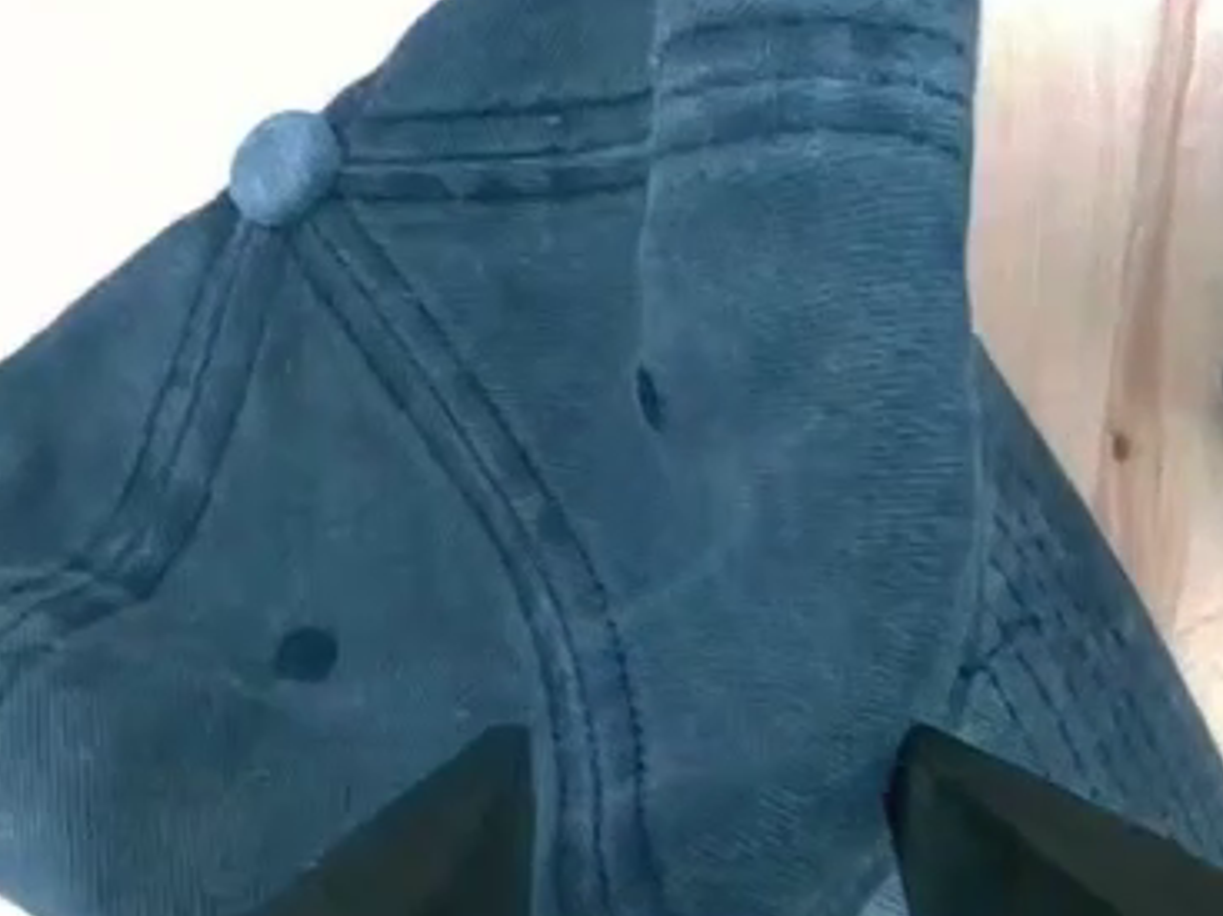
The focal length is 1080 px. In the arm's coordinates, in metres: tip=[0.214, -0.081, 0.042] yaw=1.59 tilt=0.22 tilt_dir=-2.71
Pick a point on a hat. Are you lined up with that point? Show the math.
Hat: at (518, 431)
Spot straight below the gripper: (698, 759)
Error right in the image ≈ -0.021 m
Error up in the image ≈ 0.032 m
Image right, in the arm's axes = (cos(yaw), sin(yaw)) = (cos(1.59), sin(1.59)) = (-0.019, 1.000)
Image up, in the arm's axes = (-sin(yaw), cos(yaw)) = (-1.000, -0.019)
Move = error right × image right + error up × image up = -0.021 × (-0.019, 1.000) + 0.032 × (-1.000, -0.019) = (-0.032, -0.022) m
Goal = tip + move = (0.214, -0.081) + (-0.032, -0.022) = (0.182, -0.103) m
Distance to move = √((-0.032)² + (-0.022)²) = 0.039 m
Lined up (within 0.02 m)? 0.039 ≥ 0.02, so no
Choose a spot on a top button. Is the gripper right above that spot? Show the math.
Top button: at (291, 154)
Spot straight below the gripper: (698, 759)
Error right in the image ≈ -0.054 m
Error up in the image ≈ 0.069 m
Image right, in the arm's axes = (cos(yaw), sin(yaw)) = (cos(1.59), sin(1.59)) = (-0.019, 1.000)
Image up, in the arm's axes = (-sin(yaw), cos(yaw)) = (-1.000, -0.019)
Move = error right × image right + error up × image up = -0.054 × (-0.019, 1.000) + 0.069 × (-1.000, -0.019) = (-0.068, -0.055) m
Goal = tip + move = (0.214, -0.081) + (-0.068, -0.055) = (0.146, -0.136) m
Distance to move = √((-0.068)² + (-0.055)²) = 0.087 m
Lined up (within 0.02 m)? 0.087 ≥ 0.02, so no
